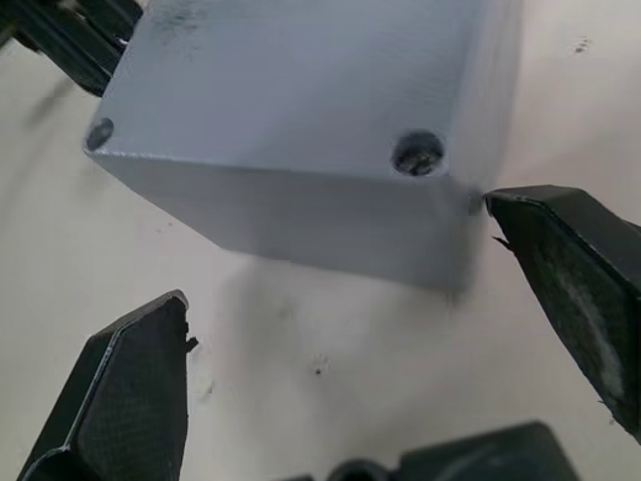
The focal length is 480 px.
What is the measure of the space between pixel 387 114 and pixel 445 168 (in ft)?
0.04

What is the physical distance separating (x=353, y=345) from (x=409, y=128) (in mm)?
64

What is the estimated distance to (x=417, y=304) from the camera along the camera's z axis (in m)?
0.12

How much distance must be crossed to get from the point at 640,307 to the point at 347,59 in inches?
2.23

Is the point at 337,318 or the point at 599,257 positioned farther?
the point at 337,318

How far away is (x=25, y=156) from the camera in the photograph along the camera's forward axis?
0.18 meters

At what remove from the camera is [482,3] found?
0.08 metres

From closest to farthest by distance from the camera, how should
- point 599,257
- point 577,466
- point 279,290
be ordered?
point 599,257 → point 577,466 → point 279,290

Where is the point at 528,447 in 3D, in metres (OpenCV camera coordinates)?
(0.020, 0.020, 0.049)

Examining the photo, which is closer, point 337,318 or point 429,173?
point 429,173

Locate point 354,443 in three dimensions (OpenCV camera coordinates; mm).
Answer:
(8, 46, 112)

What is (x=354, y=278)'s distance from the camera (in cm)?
12.7

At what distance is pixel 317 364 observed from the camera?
0.12m

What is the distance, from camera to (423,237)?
8.9cm

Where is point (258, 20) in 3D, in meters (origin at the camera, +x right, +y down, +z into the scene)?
(-0.012, -0.043, 0.093)

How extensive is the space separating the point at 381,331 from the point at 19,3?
0.15m

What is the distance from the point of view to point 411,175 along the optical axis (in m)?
0.07

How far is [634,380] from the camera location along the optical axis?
0.07 m

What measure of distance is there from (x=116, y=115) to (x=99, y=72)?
1.84 inches

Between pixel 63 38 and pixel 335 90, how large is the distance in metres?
0.10

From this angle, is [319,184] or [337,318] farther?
[337,318]

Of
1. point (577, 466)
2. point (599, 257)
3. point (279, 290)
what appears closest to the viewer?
point (599, 257)

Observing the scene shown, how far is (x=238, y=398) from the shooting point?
12.4 centimetres
